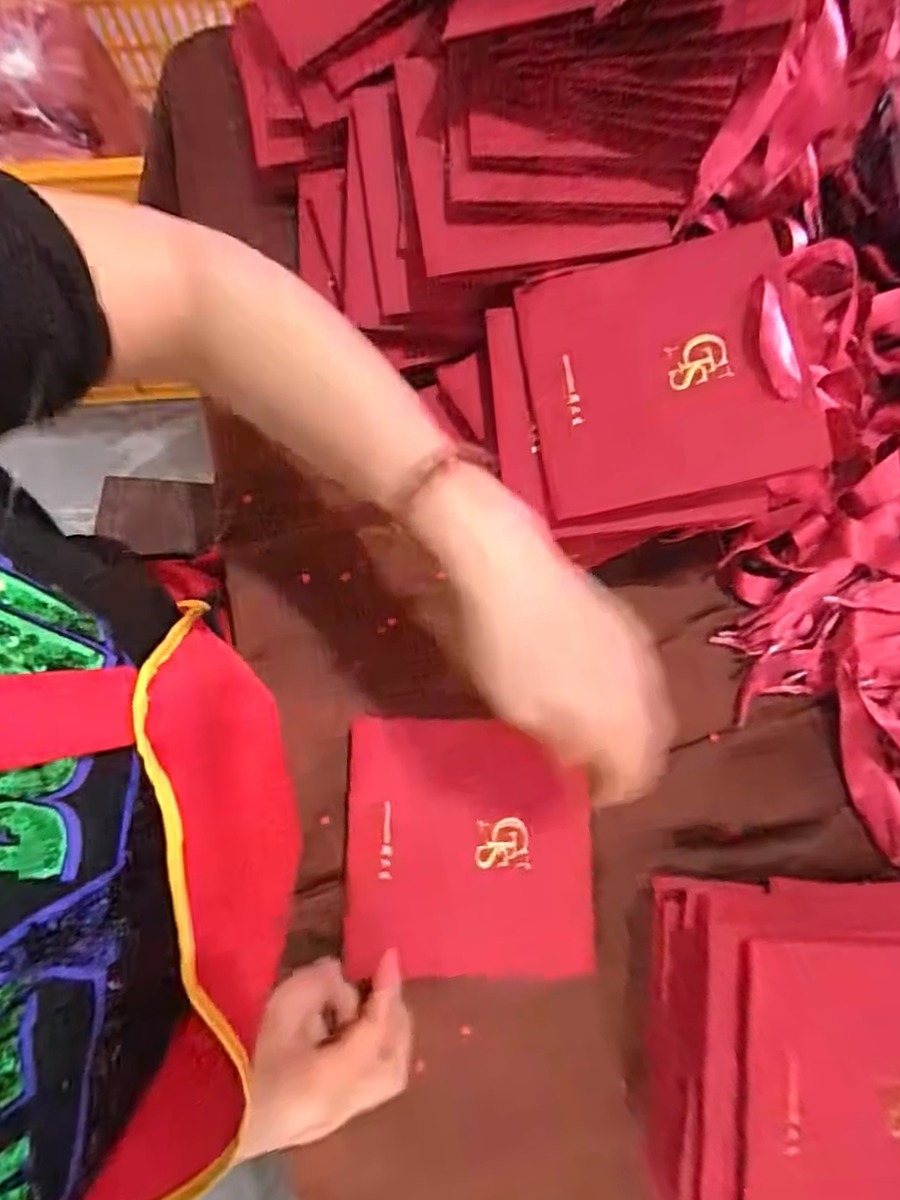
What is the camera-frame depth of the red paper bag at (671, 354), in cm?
33.7
